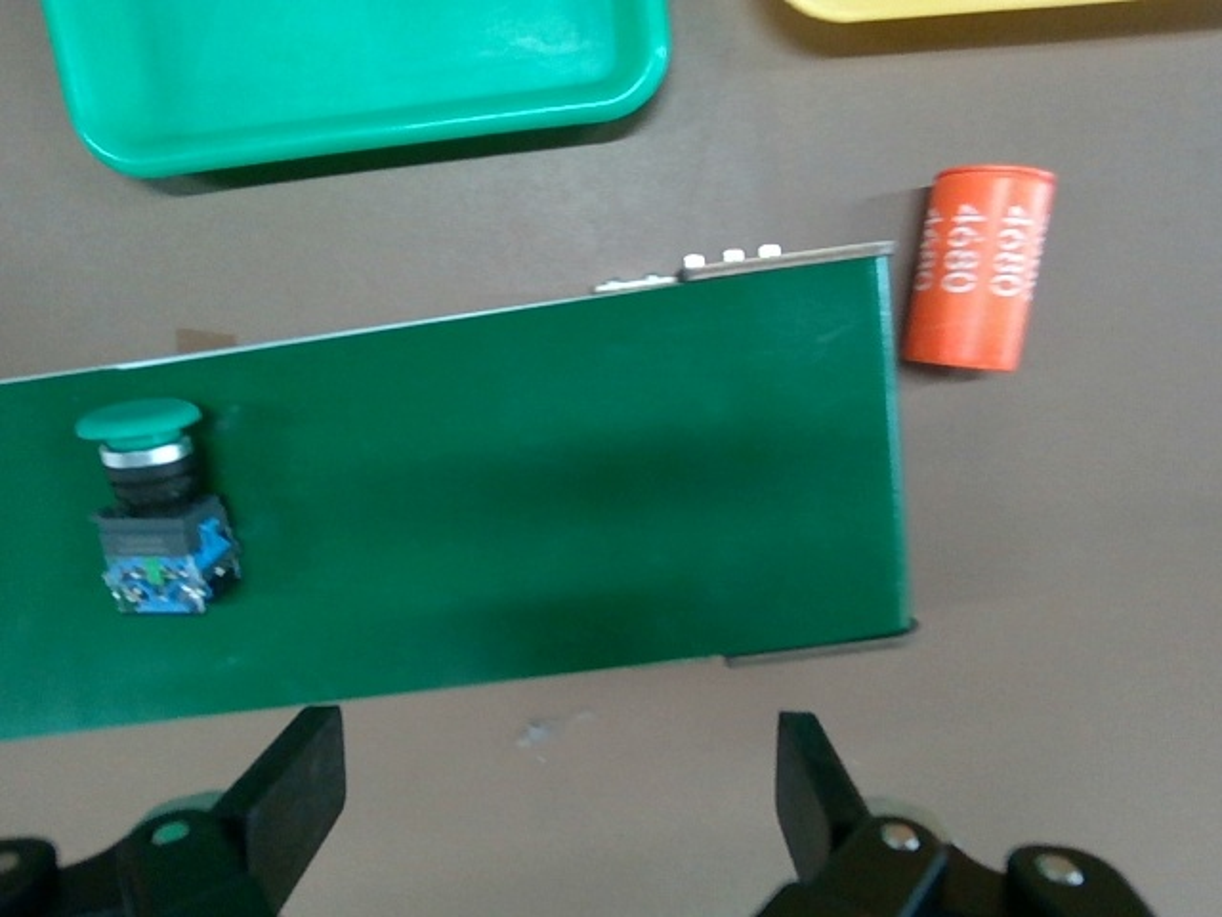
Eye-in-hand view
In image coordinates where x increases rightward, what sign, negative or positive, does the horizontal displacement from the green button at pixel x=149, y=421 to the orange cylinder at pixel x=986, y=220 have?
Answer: positive
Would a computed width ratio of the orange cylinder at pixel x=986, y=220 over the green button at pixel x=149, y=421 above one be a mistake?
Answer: no
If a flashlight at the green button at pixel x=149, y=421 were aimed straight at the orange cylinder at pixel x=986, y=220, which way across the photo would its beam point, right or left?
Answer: right
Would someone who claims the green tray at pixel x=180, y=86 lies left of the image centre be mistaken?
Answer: no
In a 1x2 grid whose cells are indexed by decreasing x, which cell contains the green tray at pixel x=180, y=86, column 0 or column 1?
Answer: column 1
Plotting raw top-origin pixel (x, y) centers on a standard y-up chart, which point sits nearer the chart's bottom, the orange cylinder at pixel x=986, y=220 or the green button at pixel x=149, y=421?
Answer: the orange cylinder
